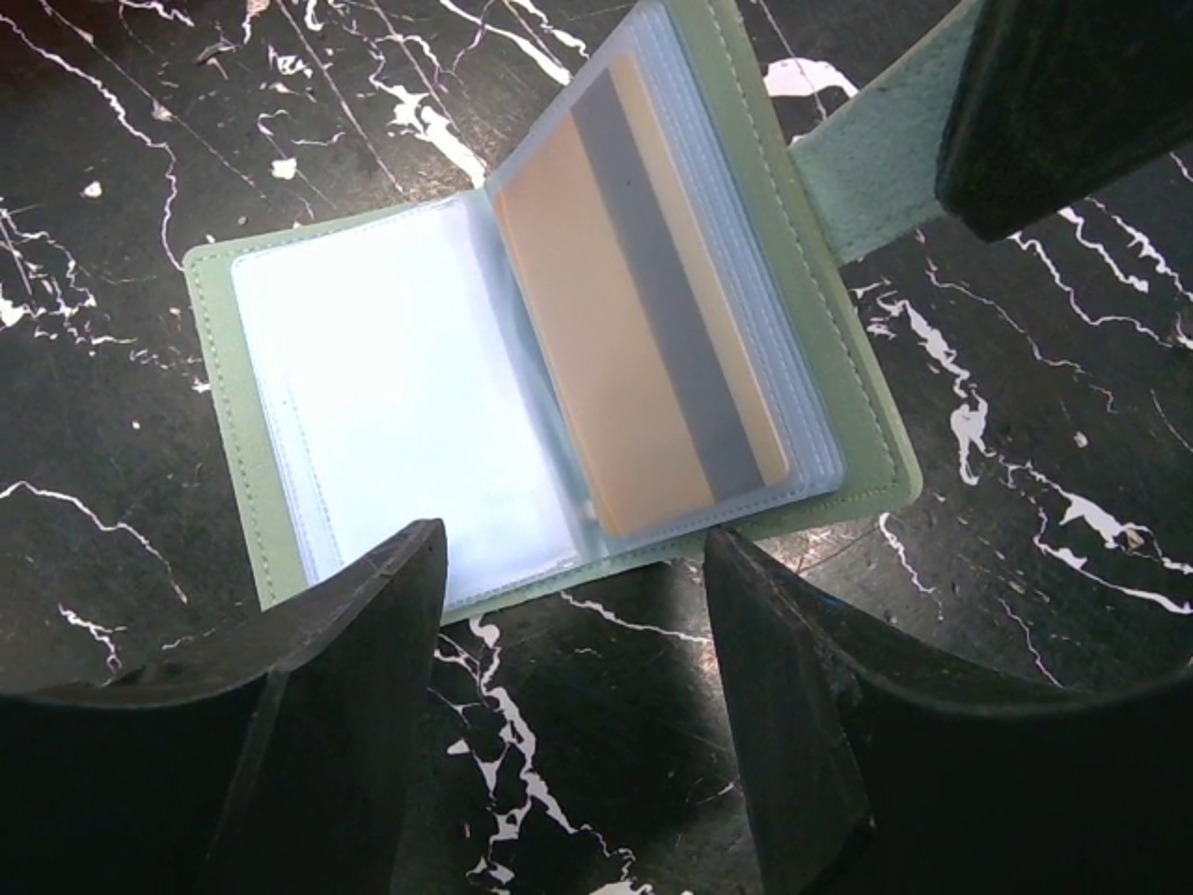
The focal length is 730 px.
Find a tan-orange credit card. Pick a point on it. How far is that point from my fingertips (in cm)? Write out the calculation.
Where the fingertips would meet: at (573, 542), depth ~ 14.9 cm
Tan-orange credit card: at (668, 418), depth ~ 14.3 cm
Forward = object depth - fingertip depth = 14.3 - 14.9 = -0.6 cm
Right of the fingertips ~ 1.8 cm
Down from the fingertips ~ -2.5 cm
Distance = sqrt(forward**2 + right**2 + down**2) = sqrt((-0.6)**2 + 1.8**2 + (-2.5)**2) = 3.1 cm
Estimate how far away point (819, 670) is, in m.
0.081
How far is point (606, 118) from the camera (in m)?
0.145
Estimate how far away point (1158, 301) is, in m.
0.195
